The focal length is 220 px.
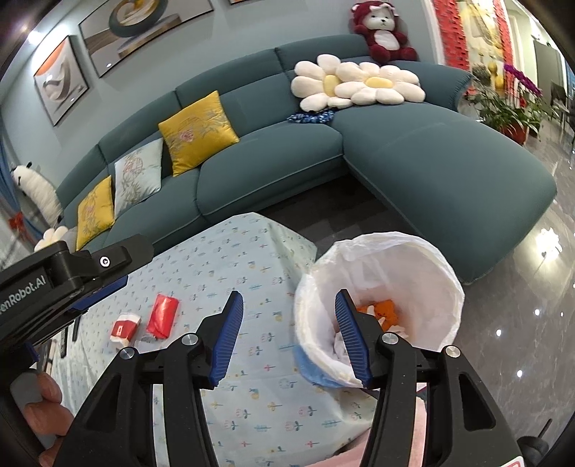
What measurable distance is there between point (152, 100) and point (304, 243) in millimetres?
1494

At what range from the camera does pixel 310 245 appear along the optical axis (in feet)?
2.221

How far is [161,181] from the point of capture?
3.807 ft

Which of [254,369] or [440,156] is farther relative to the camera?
[440,156]

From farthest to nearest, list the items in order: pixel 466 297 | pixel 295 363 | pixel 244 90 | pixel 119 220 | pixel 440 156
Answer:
pixel 244 90 > pixel 119 220 > pixel 466 297 > pixel 440 156 > pixel 295 363

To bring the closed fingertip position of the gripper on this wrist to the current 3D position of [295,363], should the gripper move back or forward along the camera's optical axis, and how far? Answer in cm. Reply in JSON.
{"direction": "forward", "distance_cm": 16.6}

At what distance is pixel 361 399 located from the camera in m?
0.288

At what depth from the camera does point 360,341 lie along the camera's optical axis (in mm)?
82

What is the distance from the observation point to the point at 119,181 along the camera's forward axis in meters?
1.067

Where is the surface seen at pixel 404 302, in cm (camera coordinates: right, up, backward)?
(25.3, -13.3, -43.1)

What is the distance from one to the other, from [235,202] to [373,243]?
0.690 metres

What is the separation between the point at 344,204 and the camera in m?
1.155

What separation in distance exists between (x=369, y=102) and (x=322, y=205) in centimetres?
65.0

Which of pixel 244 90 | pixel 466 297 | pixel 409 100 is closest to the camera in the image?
pixel 466 297

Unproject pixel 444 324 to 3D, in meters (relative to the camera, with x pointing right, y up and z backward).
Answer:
(0.237, -0.126, -0.263)

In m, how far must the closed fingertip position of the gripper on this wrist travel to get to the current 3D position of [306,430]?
0.238

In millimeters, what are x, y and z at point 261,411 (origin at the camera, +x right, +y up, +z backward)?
(-41, -247, -255)

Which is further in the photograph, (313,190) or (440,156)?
(313,190)

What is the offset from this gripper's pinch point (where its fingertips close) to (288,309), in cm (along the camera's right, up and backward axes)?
(-0.3, -7.7, -23.3)

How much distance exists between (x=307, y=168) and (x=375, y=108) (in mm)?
508

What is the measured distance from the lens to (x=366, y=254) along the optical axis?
0.379 metres

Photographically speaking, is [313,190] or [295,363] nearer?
[295,363]

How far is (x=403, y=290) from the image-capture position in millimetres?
414

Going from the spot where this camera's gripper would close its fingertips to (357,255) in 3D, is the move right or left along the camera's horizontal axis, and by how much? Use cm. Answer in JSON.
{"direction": "right", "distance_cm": 12.0}

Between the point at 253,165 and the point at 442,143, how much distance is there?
2.482ft

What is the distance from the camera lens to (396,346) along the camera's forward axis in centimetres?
7.2

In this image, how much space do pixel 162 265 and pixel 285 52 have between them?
147.5 centimetres
